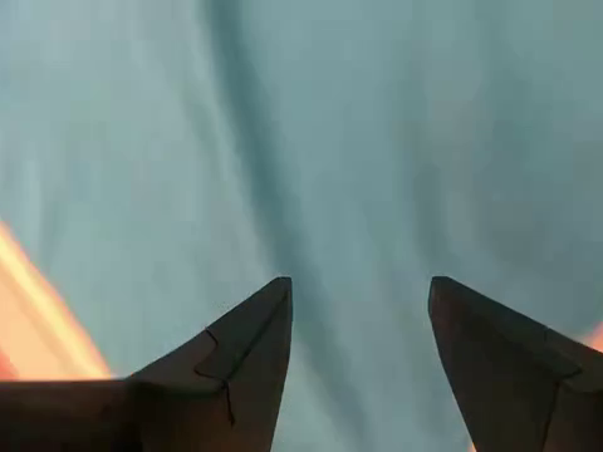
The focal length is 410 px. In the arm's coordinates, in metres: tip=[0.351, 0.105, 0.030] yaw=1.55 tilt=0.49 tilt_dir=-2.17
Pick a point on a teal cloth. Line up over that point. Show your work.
Teal cloth: at (212, 145)
Where the gripper would land: (403, 271)
Offset right in the image ≈ -0.079 m
Offset up in the image ≈ 0.046 m
Image right, in the arm's axes = (cos(yaw), sin(yaw)) = (cos(1.55), sin(1.55)) = (0.021, 1.000)
Image up, in the arm's axes = (-sin(yaw), cos(yaw)) = (-1.000, 0.021)
Move = offset right * image right + offset up * image up = -0.079 * (0.021, 1.000) + 0.046 * (-1.000, 0.021) = (-0.048, -0.078) m
Target = tip + move = (0.351, 0.105) + (-0.048, -0.078) = (0.303, 0.027) m
Length of the move = sqrt((-0.048)^2 + (-0.078)^2) = 0.092 m
Lined up before the move (within 0.02 m)? 0.092 >= 0.02, so no
